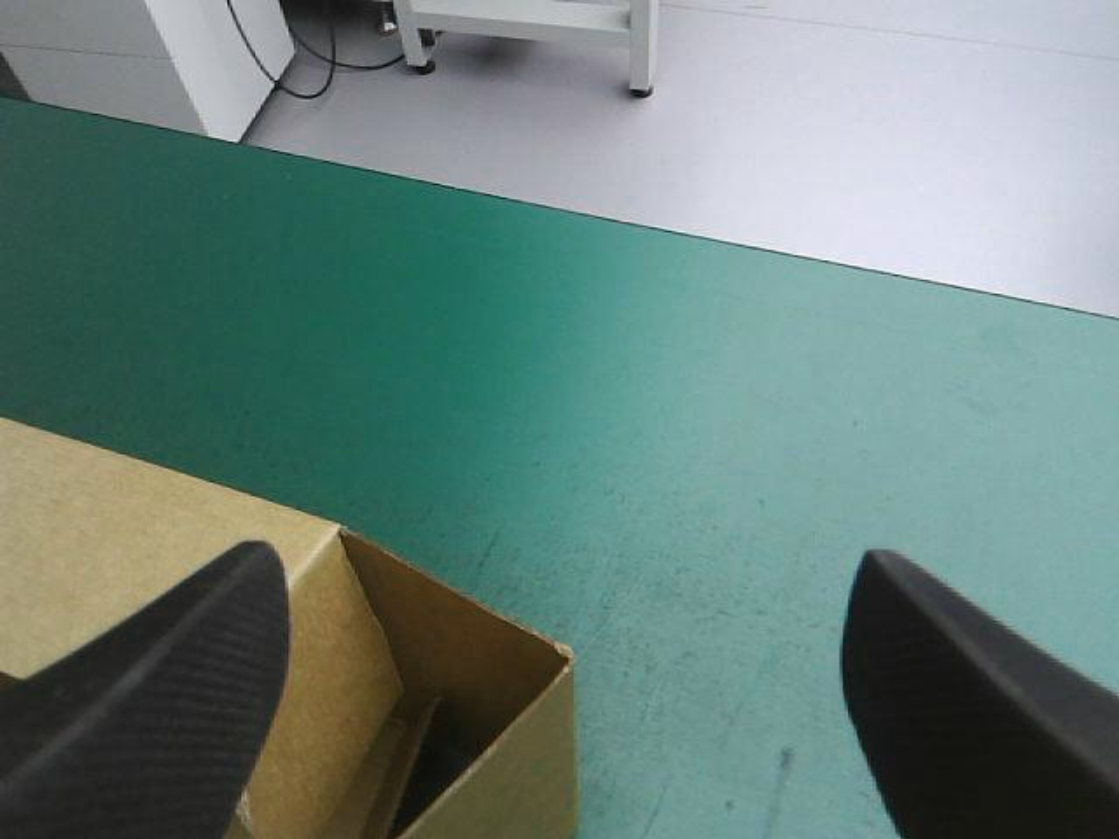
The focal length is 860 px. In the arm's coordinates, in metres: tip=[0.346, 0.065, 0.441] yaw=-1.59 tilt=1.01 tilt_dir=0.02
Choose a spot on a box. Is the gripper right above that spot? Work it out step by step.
Box: at (425, 724)
Spot straight below the gripper: below the image
Gap right in the image ≈ -0.085 m
Gap up in the image ≈ 0.077 m
Image right, in the arm's axes = (cos(yaw), sin(yaw)) = (cos(-1.59), sin(-1.59)) = (-0.019, -1.000)
Image up, in the arm's axes = (-sin(yaw), cos(yaw)) = (1.000, -0.019)
Move = gap right × image right + gap up × image up = -0.085 × (-0.019, -1.000) + 0.077 × (1.000, -0.019) = (0.079, 0.084) m
Goal = tip + move = (0.346, 0.065) + (0.079, 0.084) = (0.425, 0.149) m
Distance to move = √(0.079² + 0.084²) = 0.115 m
Lined up (within 0.02 m)? 0.115 ≥ 0.02, so no
